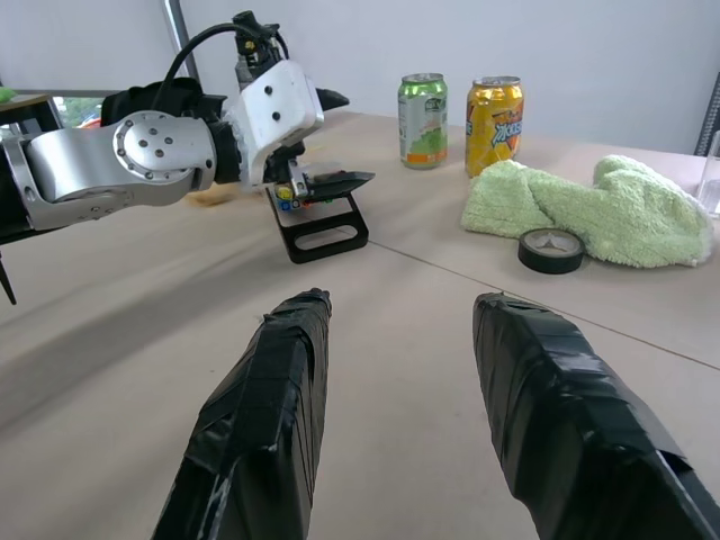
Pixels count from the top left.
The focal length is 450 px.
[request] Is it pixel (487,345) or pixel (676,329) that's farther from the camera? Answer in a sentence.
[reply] Depth comparison of pixel (487,345) and pixel (676,329): the farther is pixel (676,329).
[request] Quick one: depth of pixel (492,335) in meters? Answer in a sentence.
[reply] By my estimate, pixel (492,335) is 0.085 meters from the camera.
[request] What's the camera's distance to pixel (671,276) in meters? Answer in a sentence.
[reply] The camera sees pixel (671,276) at a depth of 0.335 meters.
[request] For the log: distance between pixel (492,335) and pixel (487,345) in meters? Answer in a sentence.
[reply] The direct distance between pixel (492,335) and pixel (487,345) works out to 0.004 meters.
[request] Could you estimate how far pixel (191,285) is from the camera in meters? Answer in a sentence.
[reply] The distance from the camera to pixel (191,285) is 0.392 meters.
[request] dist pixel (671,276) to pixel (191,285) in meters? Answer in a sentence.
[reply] The direct distance between pixel (671,276) and pixel (191,285) works out to 0.387 meters.
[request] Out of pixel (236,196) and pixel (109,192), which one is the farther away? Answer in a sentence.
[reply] Between pixel (236,196) and pixel (109,192), the one lying at greater depth is pixel (236,196).
